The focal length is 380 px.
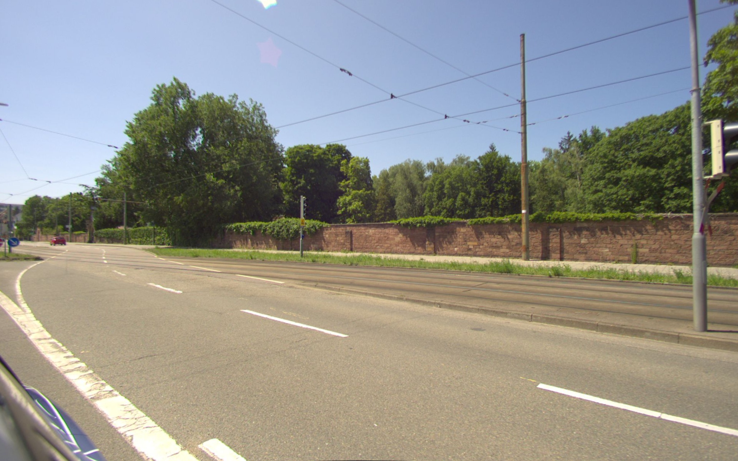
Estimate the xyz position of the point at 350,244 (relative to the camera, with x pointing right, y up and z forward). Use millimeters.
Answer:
(-910, -1066, 27302)

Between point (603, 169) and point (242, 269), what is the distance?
165 feet

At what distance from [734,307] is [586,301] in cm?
260

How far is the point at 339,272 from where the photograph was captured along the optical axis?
51.2 ft

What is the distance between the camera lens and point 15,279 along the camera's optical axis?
13.2 meters

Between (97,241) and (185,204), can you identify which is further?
(97,241)

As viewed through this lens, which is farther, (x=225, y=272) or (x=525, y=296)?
(x=225, y=272)

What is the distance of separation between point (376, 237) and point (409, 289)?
15.5 meters

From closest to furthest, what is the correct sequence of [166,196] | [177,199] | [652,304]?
[652,304] → [177,199] → [166,196]

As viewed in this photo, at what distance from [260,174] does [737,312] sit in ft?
129

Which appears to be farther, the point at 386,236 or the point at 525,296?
the point at 386,236

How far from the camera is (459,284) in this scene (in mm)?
11653

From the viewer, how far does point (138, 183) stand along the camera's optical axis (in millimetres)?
40912

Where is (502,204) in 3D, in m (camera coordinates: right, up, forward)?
(24.16, 4.23, 66.36)

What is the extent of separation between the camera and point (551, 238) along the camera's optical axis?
18281mm

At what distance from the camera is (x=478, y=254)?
821 inches

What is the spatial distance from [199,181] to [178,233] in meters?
7.00

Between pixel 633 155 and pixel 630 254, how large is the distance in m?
38.4

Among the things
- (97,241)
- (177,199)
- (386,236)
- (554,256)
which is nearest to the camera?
(554,256)

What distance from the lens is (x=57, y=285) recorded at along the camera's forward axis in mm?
11715

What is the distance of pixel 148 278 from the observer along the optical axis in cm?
1377

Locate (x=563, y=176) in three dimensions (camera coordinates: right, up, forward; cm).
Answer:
(3599, 918, 6903)

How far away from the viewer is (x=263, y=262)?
21.6 meters
